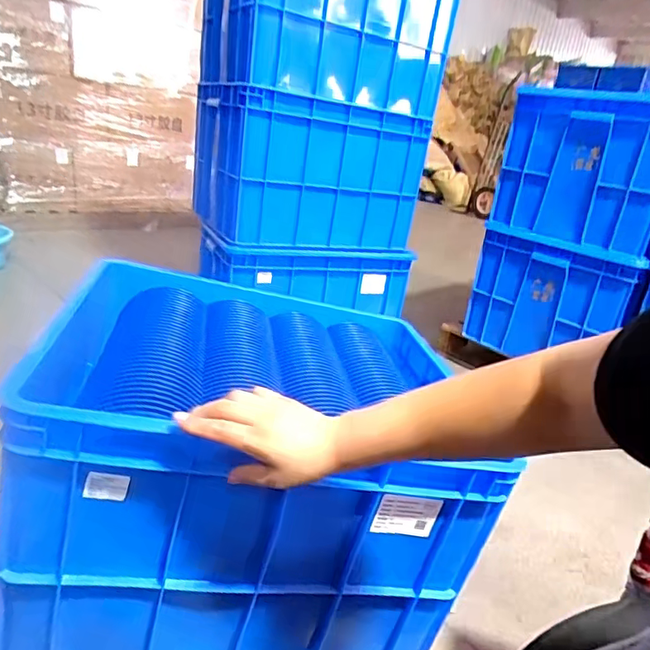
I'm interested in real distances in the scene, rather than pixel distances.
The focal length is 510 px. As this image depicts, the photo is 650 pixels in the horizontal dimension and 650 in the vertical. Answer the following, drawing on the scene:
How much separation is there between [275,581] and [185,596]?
0.106 meters

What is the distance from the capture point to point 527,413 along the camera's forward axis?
38.7 cm

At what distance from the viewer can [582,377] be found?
1.137ft

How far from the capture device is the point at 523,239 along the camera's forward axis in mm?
1552

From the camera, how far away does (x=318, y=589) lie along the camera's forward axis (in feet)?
2.087

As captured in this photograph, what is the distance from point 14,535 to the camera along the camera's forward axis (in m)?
0.530

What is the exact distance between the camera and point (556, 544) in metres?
1.021

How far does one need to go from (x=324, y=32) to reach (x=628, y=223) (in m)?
0.927

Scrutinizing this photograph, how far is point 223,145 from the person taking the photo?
1.359 m

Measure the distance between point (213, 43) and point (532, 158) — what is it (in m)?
0.974

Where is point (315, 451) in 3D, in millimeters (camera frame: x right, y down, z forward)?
(-9, 115, 464)

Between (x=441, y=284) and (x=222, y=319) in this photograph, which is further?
(x=441, y=284)

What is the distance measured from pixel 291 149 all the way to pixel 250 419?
102.9 cm

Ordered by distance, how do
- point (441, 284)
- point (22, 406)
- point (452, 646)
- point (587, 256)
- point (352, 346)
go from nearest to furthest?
point (22, 406) → point (452, 646) → point (352, 346) → point (587, 256) → point (441, 284)

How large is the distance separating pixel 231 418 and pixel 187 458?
0.316ft

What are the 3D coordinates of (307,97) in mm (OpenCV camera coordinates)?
(-45, -569, 1277)

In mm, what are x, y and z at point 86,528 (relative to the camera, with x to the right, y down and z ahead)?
(-255, 217, 544)

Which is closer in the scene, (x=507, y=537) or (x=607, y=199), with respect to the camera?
(x=507, y=537)

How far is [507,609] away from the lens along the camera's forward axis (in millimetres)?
876

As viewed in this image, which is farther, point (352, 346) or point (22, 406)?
point (352, 346)

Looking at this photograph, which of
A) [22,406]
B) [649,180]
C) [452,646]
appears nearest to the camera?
[22,406]

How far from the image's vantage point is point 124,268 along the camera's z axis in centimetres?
86.9

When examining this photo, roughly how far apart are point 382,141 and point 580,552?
3.696ft
